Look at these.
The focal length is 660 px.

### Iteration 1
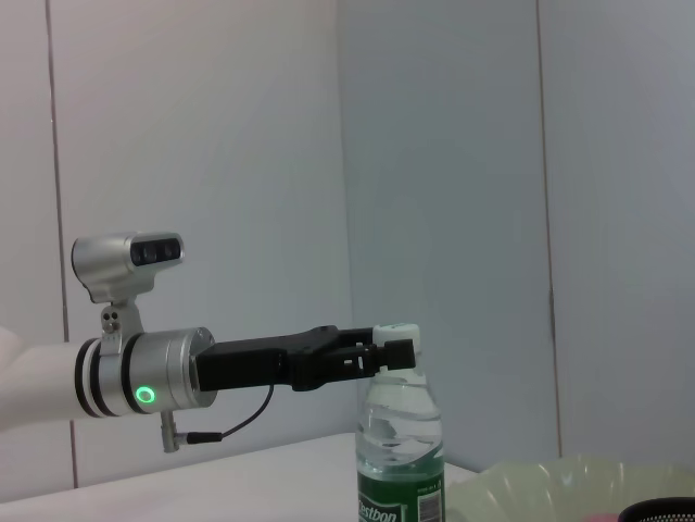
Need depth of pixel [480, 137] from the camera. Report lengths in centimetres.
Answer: 71.8 centimeters
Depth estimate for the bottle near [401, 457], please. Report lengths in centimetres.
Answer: 42.3 centimeters
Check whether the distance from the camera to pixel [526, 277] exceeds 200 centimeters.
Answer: no

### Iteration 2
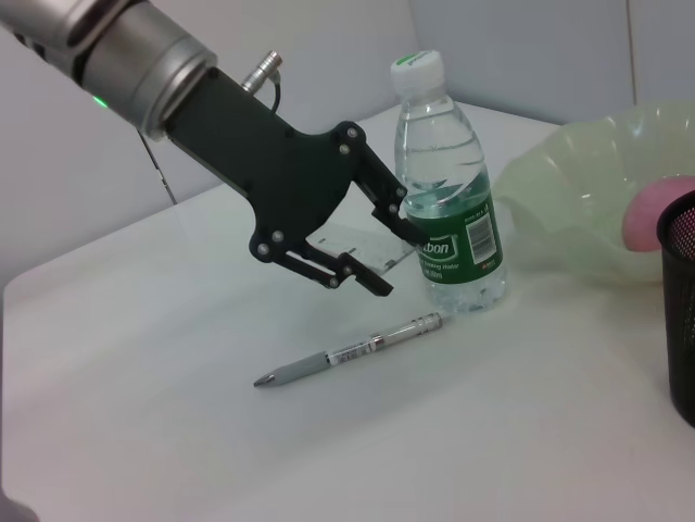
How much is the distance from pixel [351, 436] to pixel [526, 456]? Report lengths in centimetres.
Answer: 10.5 centimeters
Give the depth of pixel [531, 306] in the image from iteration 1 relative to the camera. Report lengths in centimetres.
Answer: 66.8 centimeters
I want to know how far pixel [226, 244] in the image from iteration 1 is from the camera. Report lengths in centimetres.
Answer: 87.5 centimeters
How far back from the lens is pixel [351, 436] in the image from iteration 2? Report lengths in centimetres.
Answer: 39.7 centimeters
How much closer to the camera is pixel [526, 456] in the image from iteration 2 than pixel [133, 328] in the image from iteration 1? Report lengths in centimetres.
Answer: 13.5 centimeters
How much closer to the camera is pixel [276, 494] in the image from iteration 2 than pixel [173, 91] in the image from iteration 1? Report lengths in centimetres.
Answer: 46.6 centimeters
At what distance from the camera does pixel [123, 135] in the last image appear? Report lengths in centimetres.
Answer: 78.0 centimeters
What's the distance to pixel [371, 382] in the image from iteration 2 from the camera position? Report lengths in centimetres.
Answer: 43.5 centimeters
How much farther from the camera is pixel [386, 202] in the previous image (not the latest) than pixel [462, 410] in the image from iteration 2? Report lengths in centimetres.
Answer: 49.3 centimeters
